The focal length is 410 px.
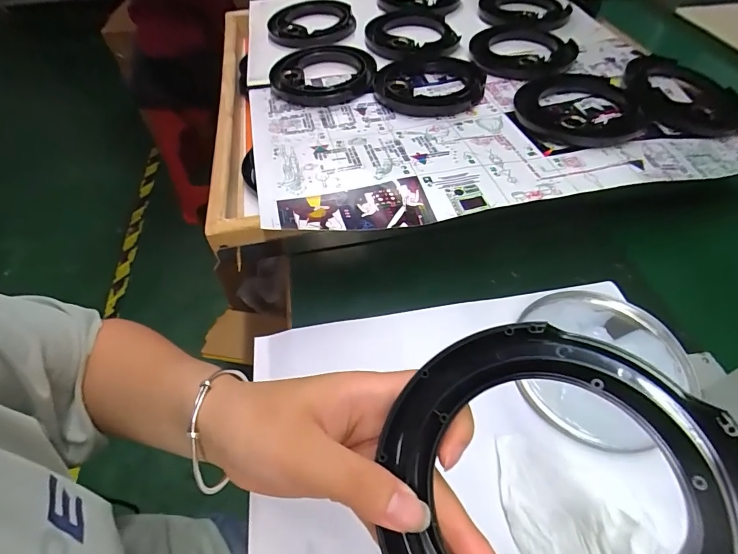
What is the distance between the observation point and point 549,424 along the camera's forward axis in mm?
302

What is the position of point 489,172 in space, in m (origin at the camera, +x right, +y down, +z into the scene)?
(0.113, -0.099, 0.385)

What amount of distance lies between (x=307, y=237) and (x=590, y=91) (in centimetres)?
36.3

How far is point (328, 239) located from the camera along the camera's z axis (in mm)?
402

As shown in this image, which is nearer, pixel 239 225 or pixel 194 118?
pixel 239 225

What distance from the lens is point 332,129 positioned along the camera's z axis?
1.462 feet

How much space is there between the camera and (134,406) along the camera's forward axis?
0.263 m

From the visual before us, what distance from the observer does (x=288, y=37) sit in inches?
22.60

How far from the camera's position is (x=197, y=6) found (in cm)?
85.6

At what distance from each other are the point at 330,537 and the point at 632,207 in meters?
0.426

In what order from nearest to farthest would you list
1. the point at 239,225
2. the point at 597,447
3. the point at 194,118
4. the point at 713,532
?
the point at 713,532 < the point at 597,447 < the point at 239,225 < the point at 194,118

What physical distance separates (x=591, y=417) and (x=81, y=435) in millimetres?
361

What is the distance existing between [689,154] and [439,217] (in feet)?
0.919

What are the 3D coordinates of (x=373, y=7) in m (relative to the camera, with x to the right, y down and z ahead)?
(0.007, -0.420, 0.630)

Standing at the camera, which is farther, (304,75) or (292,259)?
(304,75)

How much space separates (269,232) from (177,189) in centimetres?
121.9

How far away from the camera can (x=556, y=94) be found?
18.33 inches

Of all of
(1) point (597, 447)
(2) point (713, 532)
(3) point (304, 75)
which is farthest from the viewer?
(3) point (304, 75)

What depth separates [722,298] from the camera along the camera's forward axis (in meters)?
0.490

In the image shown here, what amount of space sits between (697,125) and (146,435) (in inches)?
23.04

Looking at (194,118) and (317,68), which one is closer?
(317,68)

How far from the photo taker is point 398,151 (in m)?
0.412

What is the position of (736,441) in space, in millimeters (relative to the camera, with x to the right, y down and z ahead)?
(123, 55, 141)
